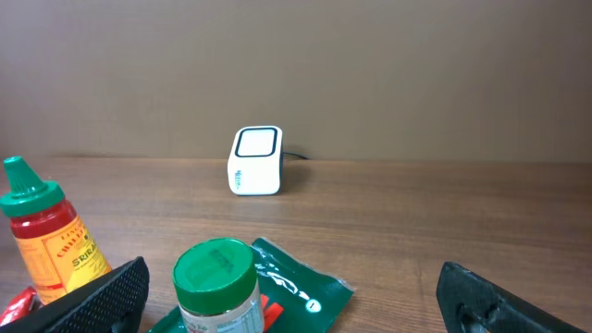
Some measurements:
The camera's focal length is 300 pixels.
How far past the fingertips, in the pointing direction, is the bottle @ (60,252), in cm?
12.6 cm in the pointing direction.
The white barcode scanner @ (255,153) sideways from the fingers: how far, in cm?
Roughly 6.8 cm left for the white barcode scanner @ (255,153).
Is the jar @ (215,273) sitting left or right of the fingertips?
Hmm, left.
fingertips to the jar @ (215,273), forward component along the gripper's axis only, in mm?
Around 104 mm forward.
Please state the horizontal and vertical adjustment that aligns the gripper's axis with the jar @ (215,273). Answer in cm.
Aligning the claw with the jar @ (215,273) in gripper coordinates takes 6.1 cm left and 10.2 cm down.
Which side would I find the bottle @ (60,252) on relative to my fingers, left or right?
The answer is left.
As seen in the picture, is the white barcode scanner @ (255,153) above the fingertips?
Yes.
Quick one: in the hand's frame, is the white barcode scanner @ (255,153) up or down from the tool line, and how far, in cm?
The TCP, moving up or down in the gripper's frame to center on the white barcode scanner @ (255,153), needs to go 12.7 cm down.
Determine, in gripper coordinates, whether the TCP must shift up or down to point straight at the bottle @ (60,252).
To aim directly at the bottle @ (60,252), the end effector must shift, in its own frame, down.
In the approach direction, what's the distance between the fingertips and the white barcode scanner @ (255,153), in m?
0.413 m ahead.
